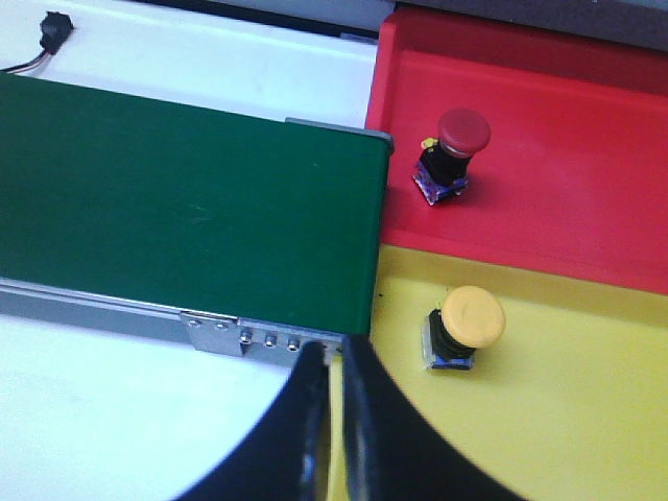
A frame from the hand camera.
Question: With col = int(2 * x / width), which index would the yellow button at [472, 313] get, column 0 or column 1?
Answer: Column 1

Question: If I slice the image with a vertical cut through the gripper, which piece, left or right, would not contain the red button at [464, 130]?
Answer: Left

Question: Is the yellow button at [472, 313]'s pixel x-coordinate less than half the image width?
Answer: No

